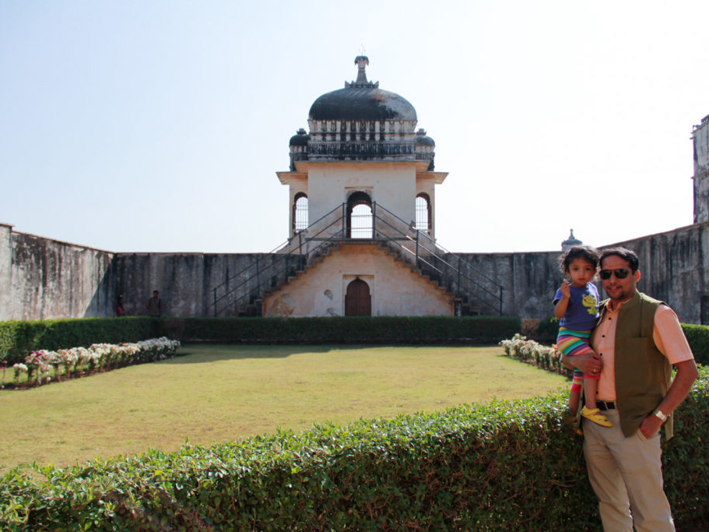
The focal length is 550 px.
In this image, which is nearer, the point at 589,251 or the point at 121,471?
the point at 121,471

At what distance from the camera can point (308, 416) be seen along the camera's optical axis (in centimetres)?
731

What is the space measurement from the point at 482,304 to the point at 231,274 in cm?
1047

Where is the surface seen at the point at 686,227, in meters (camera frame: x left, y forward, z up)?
(-9.63, 15.70, 1.11)

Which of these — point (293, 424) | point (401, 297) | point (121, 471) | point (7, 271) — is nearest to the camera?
point (121, 471)

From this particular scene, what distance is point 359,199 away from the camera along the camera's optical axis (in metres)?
25.5

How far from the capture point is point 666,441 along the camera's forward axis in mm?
3831

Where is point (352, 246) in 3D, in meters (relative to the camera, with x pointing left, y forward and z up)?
(0.09, 22.70, 0.81)

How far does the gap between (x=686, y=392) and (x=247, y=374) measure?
31.6 ft

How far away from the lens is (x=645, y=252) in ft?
58.2

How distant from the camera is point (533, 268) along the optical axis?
22.8m

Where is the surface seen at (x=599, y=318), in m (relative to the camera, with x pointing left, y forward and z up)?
(-1.69, 3.76, -0.37)

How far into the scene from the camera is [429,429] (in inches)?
143

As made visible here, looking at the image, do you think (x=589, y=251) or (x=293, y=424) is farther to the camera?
(x=293, y=424)

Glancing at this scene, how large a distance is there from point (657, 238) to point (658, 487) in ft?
52.7

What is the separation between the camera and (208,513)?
293 centimetres

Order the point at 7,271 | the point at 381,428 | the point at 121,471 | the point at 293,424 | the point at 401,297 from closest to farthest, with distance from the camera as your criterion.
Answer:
the point at 121,471, the point at 381,428, the point at 293,424, the point at 7,271, the point at 401,297

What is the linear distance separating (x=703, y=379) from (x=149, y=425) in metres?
6.16

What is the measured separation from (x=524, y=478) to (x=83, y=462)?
4.21 meters

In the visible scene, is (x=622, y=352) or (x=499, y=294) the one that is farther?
(x=499, y=294)

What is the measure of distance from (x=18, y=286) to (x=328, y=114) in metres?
14.4

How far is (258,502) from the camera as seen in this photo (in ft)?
10.1

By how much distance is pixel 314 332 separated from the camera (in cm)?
1922
